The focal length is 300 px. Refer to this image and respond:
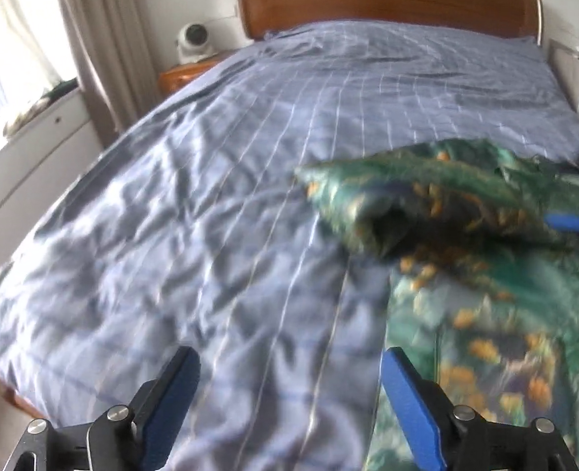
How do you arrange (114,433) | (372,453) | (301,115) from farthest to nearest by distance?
(301,115) → (372,453) → (114,433)

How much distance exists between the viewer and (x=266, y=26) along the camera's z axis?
1.552 meters

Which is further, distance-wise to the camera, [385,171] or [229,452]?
[385,171]

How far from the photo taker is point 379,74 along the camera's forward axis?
2.793 feet

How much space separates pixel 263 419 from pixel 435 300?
174 mm

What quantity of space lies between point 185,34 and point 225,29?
286 millimetres

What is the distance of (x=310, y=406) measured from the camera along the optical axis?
0.690ft

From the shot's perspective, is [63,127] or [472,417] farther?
[63,127]

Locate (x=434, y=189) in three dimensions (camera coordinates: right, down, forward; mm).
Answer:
(154, -52, 297)

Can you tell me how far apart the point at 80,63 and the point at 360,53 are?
163.6 cm

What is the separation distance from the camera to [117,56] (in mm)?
1536

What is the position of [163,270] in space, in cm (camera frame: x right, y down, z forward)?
(-14.5, 3.7, 32.7)

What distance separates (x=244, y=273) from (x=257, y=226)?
70mm

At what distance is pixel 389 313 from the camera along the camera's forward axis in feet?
0.854

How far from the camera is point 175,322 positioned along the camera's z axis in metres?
0.279

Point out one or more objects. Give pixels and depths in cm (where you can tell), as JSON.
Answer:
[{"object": "bare blue checked bedcover", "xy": [218, 242], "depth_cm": 34.8}, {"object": "wooden headboard", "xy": [390, 0]}]

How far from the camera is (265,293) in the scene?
29.2cm

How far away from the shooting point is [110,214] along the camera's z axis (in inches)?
16.33
